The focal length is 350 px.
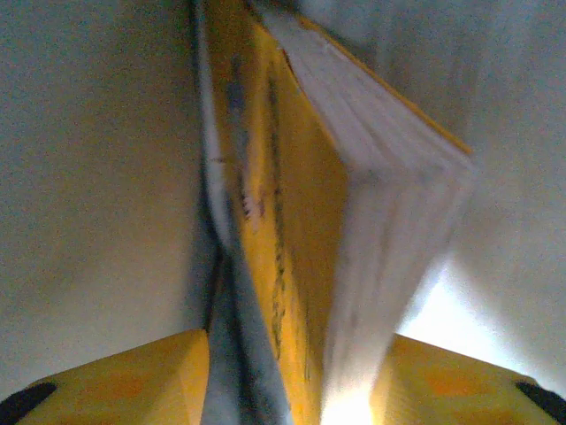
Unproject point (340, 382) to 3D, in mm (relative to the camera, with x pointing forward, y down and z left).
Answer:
(81, 39, -14)

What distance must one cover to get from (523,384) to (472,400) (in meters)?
0.012

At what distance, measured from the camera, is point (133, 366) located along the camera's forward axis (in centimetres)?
7.1

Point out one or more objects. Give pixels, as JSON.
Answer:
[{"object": "yellow book", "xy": [292, 204]}]

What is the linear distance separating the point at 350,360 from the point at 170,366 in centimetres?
3.9

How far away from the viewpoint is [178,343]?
0.081 m

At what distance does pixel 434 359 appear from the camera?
7.3 centimetres

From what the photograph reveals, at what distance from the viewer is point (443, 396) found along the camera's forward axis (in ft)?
0.201

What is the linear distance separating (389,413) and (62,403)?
62 millimetres

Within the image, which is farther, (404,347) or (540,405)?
(404,347)

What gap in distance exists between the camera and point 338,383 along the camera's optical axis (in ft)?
0.266

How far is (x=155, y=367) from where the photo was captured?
0.070m

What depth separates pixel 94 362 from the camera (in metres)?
0.071

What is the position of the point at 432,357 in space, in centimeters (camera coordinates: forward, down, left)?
(7.4, 3.0, -3.2)

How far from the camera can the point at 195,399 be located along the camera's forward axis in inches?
3.19

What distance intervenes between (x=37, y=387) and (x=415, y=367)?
0.234ft
